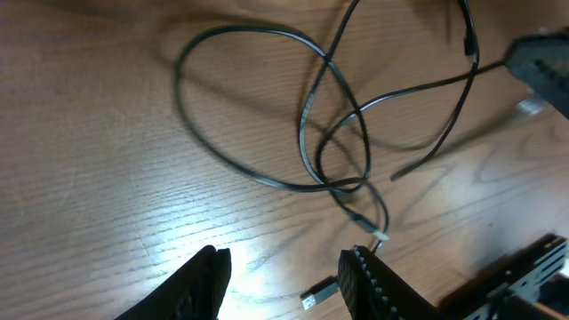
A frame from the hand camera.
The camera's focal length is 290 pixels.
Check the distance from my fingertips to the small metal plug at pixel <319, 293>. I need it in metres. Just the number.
0.220

